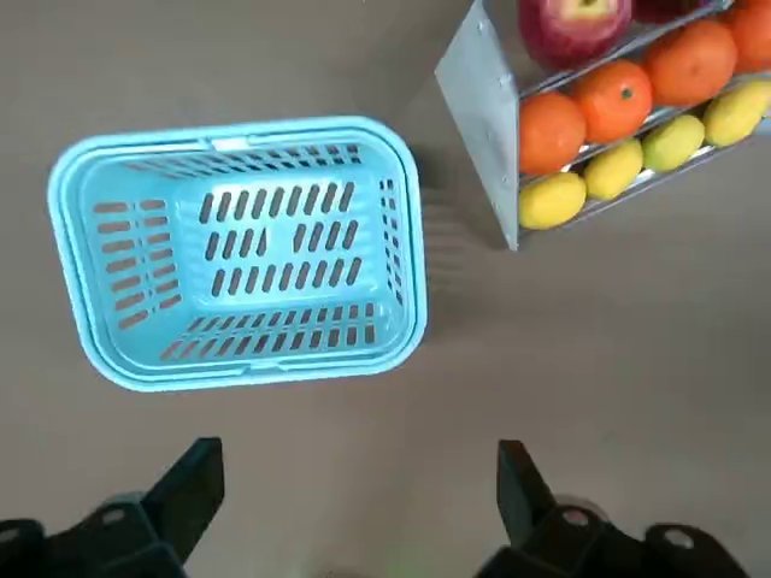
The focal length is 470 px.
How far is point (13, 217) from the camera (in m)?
0.575
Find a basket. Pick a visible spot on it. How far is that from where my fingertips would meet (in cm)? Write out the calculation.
Where the fingertips would meet: at (362, 447), depth: about 15.6 cm
Basket: at (410, 241), depth: about 42.2 cm
Ahead = object depth - fingertip depth = 42.2 - 15.6 = 26.6 cm
Right of the fingertips: about 2.9 cm
Down from the fingertips: about -10.0 cm
Straight-line distance = sqrt(ahead^2 + right^2 + down^2) = sqrt(26.6^2 + 2.9^2 + (-10.0)^2) = 28.6 cm
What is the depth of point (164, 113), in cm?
55.5
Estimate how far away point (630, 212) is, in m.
0.601
